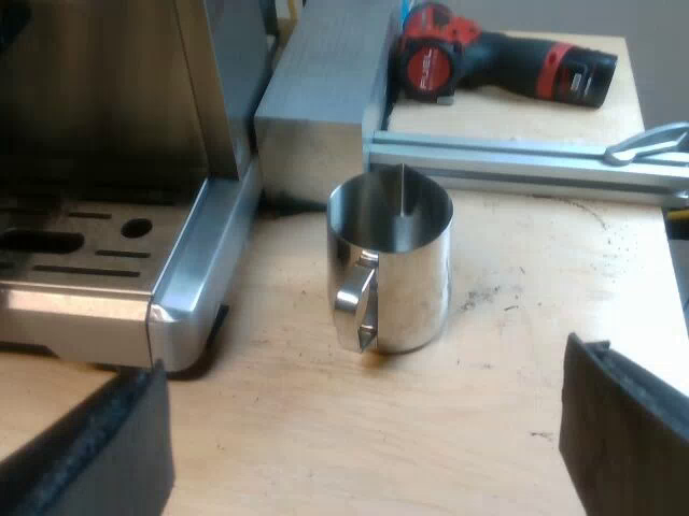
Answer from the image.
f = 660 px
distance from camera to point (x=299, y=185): 489 millimeters
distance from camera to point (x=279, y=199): 502 millimeters
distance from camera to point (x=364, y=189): 397 millimeters
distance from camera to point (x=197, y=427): 375 millimeters
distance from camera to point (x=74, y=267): 389 millimeters
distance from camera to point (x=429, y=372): 396 millimeters
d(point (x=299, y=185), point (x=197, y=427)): 197 millimeters
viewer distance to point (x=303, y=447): 363 millimeters
